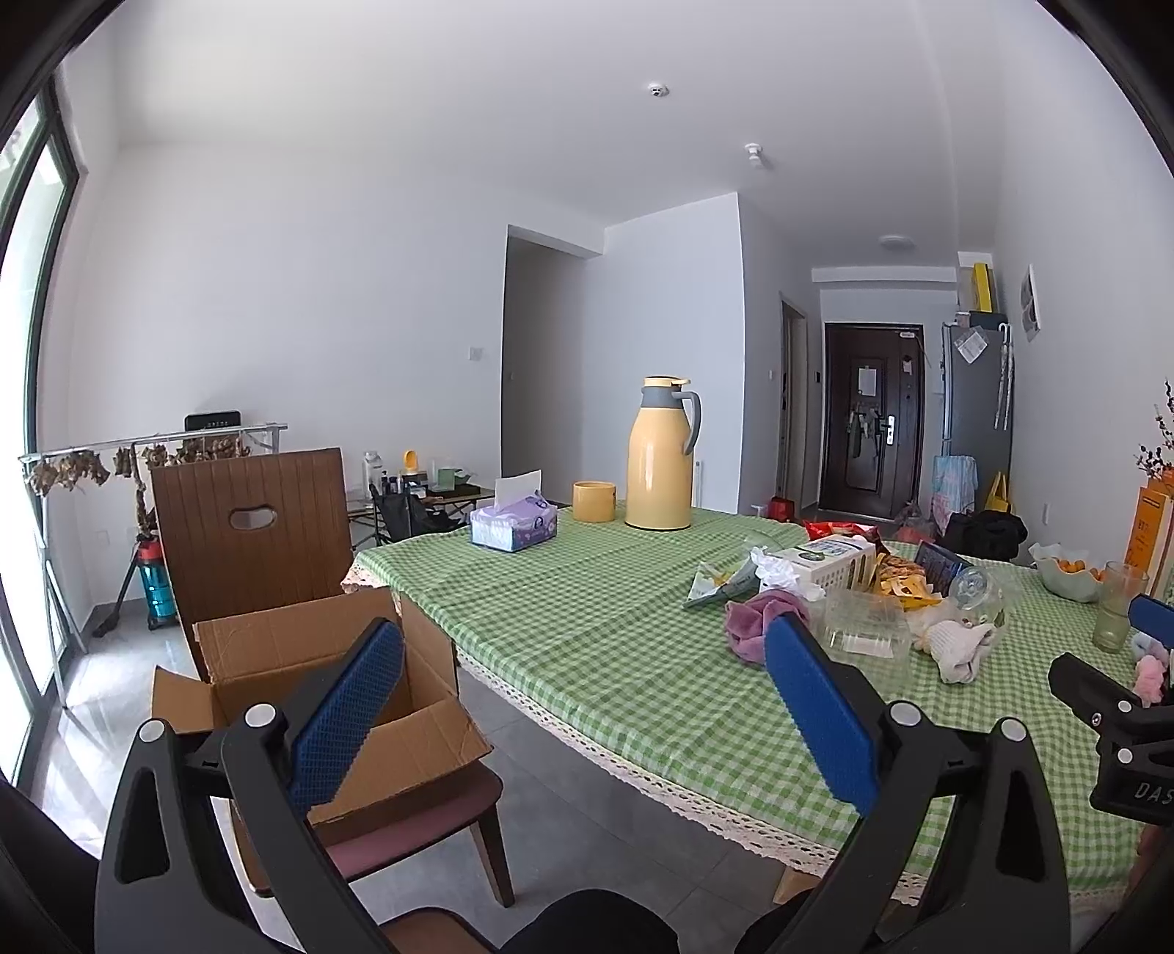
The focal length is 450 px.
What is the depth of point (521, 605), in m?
0.544
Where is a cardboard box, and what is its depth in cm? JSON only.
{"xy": [425, 737], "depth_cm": 42.1}
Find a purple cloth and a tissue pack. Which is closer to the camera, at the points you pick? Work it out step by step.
Purple cloth: at (748, 621), depth ≈ 39.6 cm
Tissue pack: at (511, 528), depth ≈ 74.2 cm
Depths: 39.6 < 74.2
Closer: purple cloth
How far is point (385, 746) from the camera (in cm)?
38.9
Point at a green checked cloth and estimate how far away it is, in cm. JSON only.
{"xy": [580, 621], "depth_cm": 50.6}
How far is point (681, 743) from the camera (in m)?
0.294
